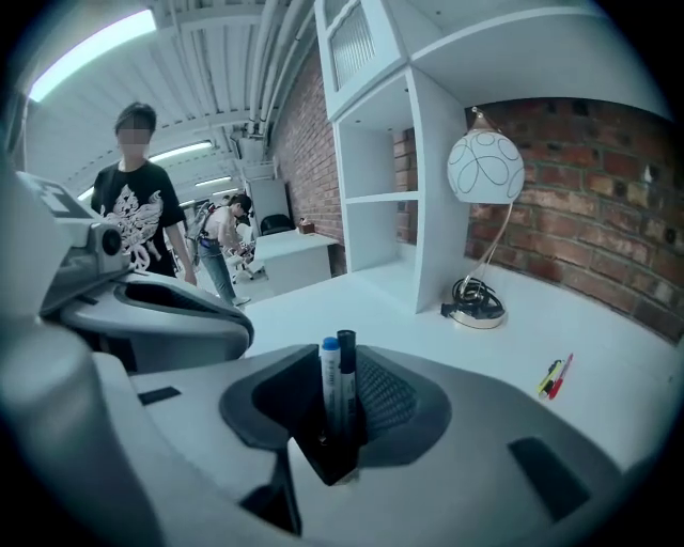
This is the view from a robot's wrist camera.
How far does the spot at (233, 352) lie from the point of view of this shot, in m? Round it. 0.07 meters
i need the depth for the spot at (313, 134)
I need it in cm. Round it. 113 centimeters
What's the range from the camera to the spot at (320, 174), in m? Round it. 1.24 meters
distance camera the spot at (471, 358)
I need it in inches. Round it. 8 inches
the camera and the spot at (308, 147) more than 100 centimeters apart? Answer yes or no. Yes
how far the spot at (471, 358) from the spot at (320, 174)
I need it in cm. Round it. 144 centimeters
